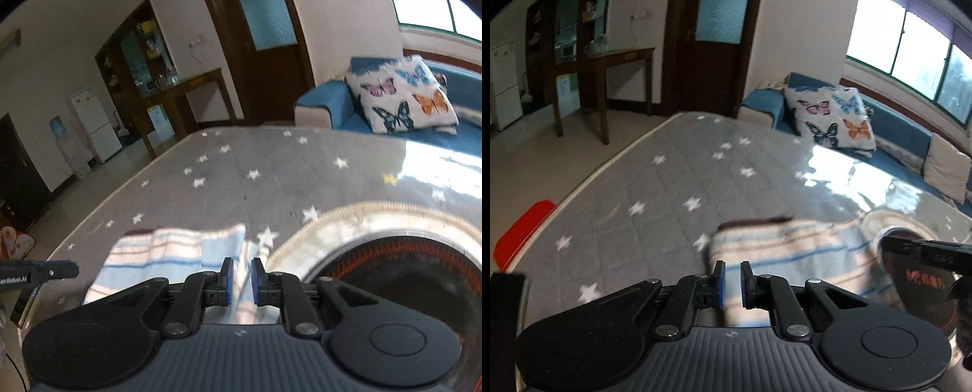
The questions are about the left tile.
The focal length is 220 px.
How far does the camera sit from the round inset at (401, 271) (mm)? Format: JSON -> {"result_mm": 164}
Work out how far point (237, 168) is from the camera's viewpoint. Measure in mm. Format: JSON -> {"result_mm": 384}
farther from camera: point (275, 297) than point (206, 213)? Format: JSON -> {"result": false}
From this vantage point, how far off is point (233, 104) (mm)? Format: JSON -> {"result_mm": 2261}
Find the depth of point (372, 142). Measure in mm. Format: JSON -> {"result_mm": 334}
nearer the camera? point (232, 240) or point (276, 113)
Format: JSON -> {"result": "point (232, 240)"}
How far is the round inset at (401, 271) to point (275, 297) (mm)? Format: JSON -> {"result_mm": 154}
